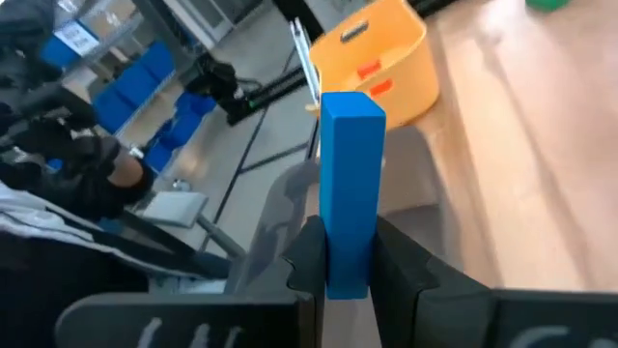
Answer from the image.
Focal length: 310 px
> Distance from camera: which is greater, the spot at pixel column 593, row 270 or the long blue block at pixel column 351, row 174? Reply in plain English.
The spot at pixel column 593, row 270 is further.
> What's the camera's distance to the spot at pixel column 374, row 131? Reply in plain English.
I'd estimate 7.7 centimeters.
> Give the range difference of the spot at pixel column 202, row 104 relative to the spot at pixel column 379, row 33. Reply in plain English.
Around 323.9 centimeters, I think.
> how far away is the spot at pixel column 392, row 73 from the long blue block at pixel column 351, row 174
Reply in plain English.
roughly 24.4 centimeters
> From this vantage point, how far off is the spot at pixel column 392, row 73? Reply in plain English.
About 29.5 centimeters.
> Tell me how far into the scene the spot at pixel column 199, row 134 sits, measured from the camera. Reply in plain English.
That's 365.2 centimeters.
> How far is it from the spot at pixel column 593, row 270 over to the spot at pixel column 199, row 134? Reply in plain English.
Approximately 380.9 centimeters.
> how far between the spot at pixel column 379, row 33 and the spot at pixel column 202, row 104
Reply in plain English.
Best guess: 357.3 centimeters.
